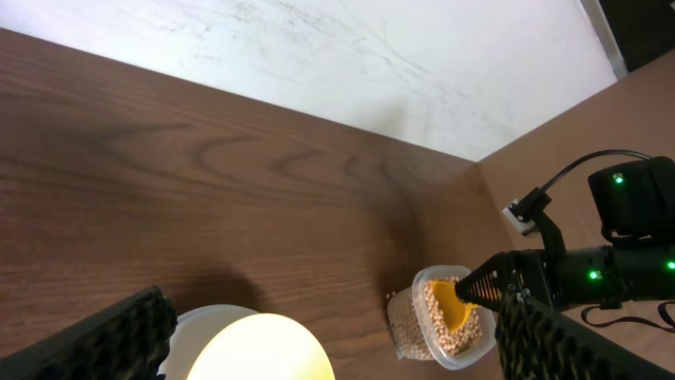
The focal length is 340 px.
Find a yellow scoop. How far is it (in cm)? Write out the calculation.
Location: (448, 304)
Edges: (432, 290), (466, 320)
Size in the image = √((466 - 432)² + (320 - 290)²) = 45 px
Physical size ≈ 5.9 cm
Depth = focal length × physical size / size in the image = 340 × 5.9 / 45 = 44.6 cm
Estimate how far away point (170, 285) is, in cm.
29.6
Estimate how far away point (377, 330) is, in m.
0.433
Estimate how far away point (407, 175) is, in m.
0.670
